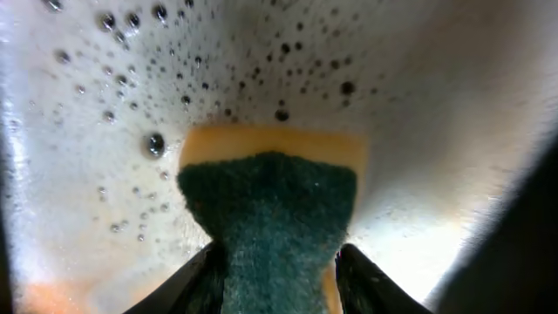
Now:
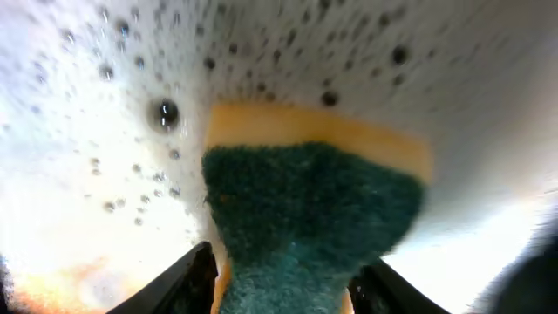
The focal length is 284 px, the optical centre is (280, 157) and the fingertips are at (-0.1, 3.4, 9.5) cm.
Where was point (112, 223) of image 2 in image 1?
[117, 240]
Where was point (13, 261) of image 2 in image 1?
[26, 274]
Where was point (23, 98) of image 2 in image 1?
[44, 139]
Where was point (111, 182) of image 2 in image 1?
[115, 206]
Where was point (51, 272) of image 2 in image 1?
[59, 285]
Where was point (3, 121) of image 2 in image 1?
[26, 158]
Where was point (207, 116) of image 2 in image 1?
[184, 141]
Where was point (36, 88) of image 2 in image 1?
[54, 130]
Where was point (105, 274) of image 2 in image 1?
[111, 285]
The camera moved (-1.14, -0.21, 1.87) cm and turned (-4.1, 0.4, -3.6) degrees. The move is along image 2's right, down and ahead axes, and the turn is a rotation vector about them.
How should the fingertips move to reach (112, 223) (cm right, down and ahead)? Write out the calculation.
Same point in image 1: (117, 240)
Lens distortion: small
With the camera's turn undone = (117, 240) rotated by (4.1, -0.4, 3.6) degrees = (113, 208)
Parallax in y = 208 − 223 = -15 px
Pixels from centre = 208 − 157 = 51 px
Depth = (focal length × move down − pixels from centre × move ahead) / parallax = (284 × (-0.21) − 51 × 1.87) / (-15) = (-59.64 − 95.37) / (-15) = -155.01 / (-15) = 10.3 cm
Right of the camera = (x − centre x) × depth / focal length = (112 − 280) × 10.3 / 284 = -6.1 cm
Down from the camera = (y − centre y) × depth / focal length = (223 − 157) × 10.3 / 284 = 2.4 cm
From the fingertips = (right, down, depth) − fingertips = (-6.1, 2.4, 10.3) − (-0.1, 3.4, 9.5) = (-6.0, -1.0, 0.8) cm
Between the fingers? no
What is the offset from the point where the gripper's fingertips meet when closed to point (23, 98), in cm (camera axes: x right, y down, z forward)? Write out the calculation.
Same point in image 1: (44, 139)
Lens distortion: small, but the parallax is too slight for a reliable depth
Depth by eye ≈ 8.0 cm
Right of the camera = (x − centre x) × depth / focal length = (23 − 280) × 8.0 / 284 = -7.2 cm
Down from the camera = (y − centre y) × depth / focal length = (98 − 157) × 8.0 / 284 = -1.7 cm
From the fingertips = (right, down, depth) − fingertips = (-7.2, -1.7, 8.0) − (-0.1, 3.4, 9.5) = (-7.1, -5.1, -1.5) cm
Between the fingers? no
